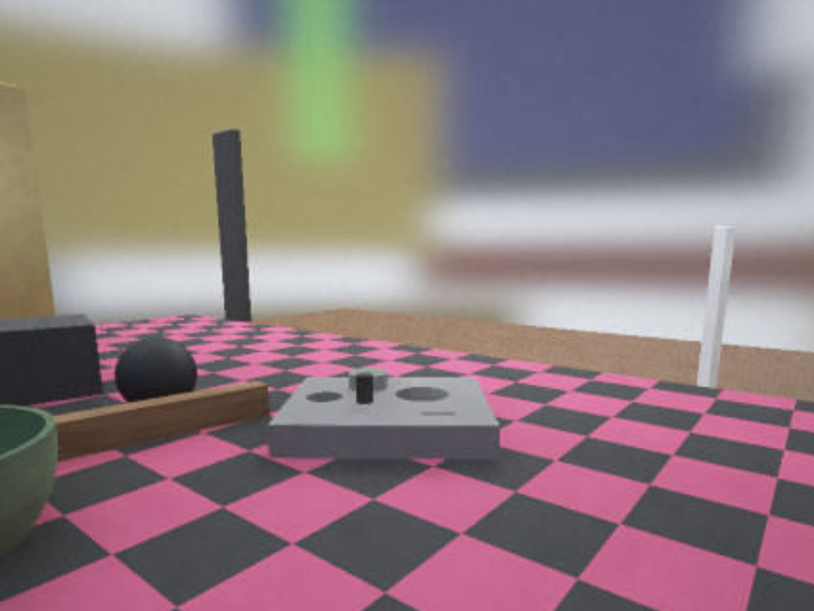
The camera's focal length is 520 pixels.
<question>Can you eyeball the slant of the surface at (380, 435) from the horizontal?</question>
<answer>about 87 deg</answer>
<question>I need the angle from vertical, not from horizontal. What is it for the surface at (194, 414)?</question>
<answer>about 0 deg</answer>
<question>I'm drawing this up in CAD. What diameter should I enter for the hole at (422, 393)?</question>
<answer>about 38 millimeters</answer>
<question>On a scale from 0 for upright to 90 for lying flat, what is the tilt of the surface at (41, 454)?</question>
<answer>about 2 deg</answer>
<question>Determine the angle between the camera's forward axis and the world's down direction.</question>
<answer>about 84 deg</answer>
